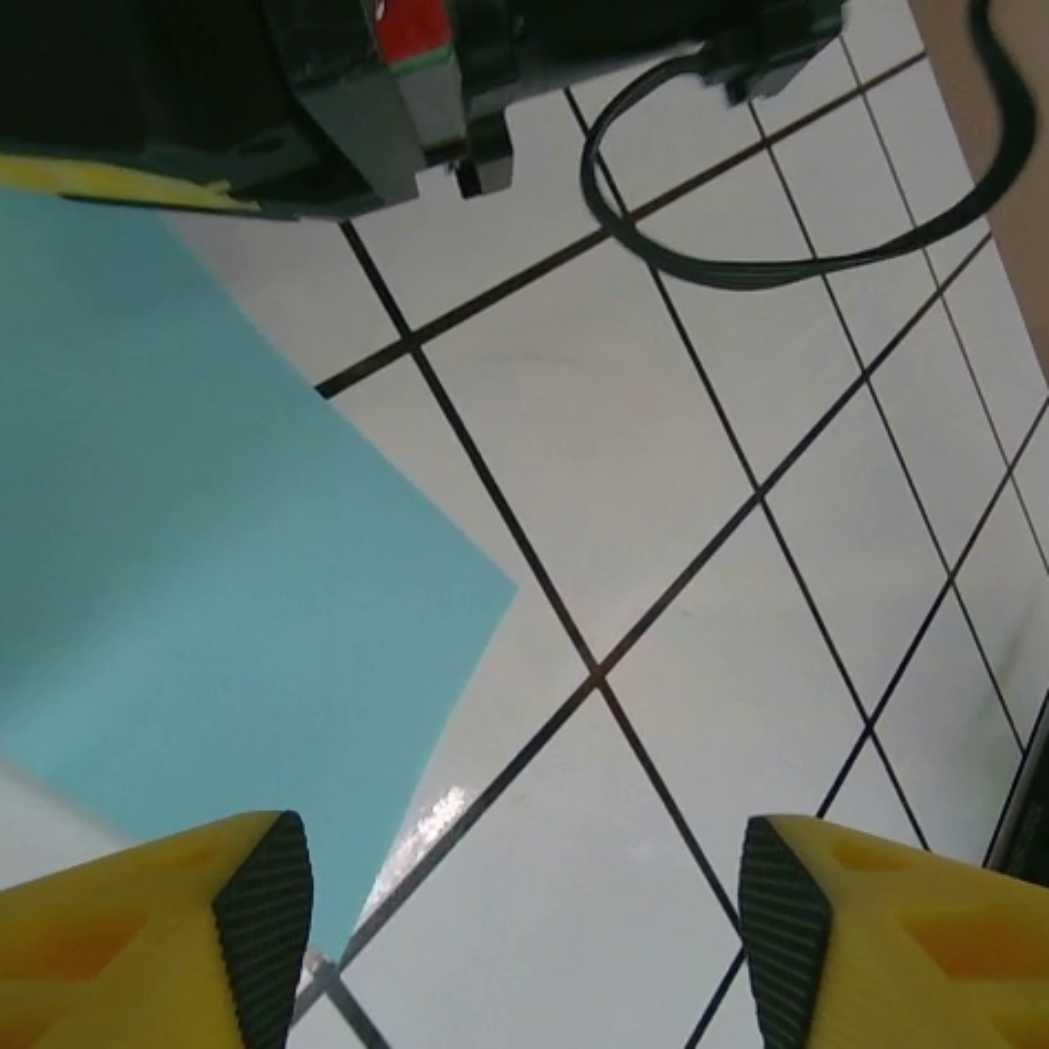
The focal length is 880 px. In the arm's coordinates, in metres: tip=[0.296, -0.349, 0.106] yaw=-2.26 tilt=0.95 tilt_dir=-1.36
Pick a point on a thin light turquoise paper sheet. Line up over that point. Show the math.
Thin light turquoise paper sheet: pixel (98, 524)
Spot straight below the gripper: (193, 802)
Offset right in the image ≈ -0.023 m
Offset up in the image ≈ 0.050 m
Image right, in the arm's axes = (cos(yaw), sin(yaw)) = (cos(-2.26), sin(-2.26)) = (-0.636, -0.772)
Image up, in the arm's axes = (-sin(yaw), cos(yaw)) = (0.772, -0.636)
Move = offset right × image right + offset up × image up = -0.023 × (-0.636, -0.772) + 0.050 × (0.772, -0.636) = (0.053, -0.014) m
Target = tip + move = (0.296, -0.349) + (0.053, -0.014) = (0.349, -0.363) m
Distance to move = √(0.053² + (-0.014)²) = 0.055 m
Lined up to begin with (within 0.02 m)? 0.055 ≥ 0.02, so no
